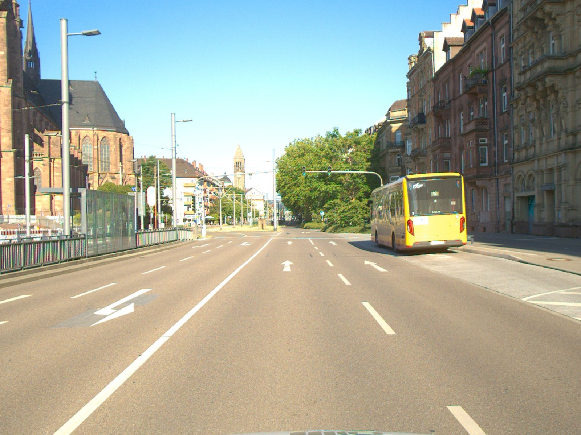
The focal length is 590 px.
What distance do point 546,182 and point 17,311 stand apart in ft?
107

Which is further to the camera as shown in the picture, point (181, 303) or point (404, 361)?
point (181, 303)

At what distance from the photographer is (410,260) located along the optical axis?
2195 centimetres

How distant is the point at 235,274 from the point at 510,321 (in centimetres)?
934

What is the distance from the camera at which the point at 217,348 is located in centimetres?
711

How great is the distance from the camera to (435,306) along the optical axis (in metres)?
10.2

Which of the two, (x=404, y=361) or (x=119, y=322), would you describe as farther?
(x=119, y=322)

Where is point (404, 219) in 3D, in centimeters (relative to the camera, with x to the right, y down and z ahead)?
(473, 9, 2415)

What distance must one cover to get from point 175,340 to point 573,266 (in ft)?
39.9

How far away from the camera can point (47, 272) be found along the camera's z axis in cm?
1963

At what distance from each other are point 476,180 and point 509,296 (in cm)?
3641

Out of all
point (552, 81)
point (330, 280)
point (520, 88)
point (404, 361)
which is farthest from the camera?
point (520, 88)

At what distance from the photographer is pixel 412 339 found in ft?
24.9

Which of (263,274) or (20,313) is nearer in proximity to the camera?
(20,313)

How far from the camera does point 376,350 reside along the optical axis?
6.90m

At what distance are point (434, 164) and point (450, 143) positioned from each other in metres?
3.27

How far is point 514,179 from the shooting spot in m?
41.5

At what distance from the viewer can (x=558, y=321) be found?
341 inches

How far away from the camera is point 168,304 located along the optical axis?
1104 centimetres

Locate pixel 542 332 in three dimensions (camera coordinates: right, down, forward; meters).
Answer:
(3.42, 1.49, 7.89)

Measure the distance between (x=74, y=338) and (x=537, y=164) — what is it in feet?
113

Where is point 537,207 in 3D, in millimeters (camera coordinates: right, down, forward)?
(15680, -583, 36796)

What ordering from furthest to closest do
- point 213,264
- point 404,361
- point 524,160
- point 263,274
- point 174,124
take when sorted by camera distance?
1. point 174,124
2. point 524,160
3. point 213,264
4. point 263,274
5. point 404,361
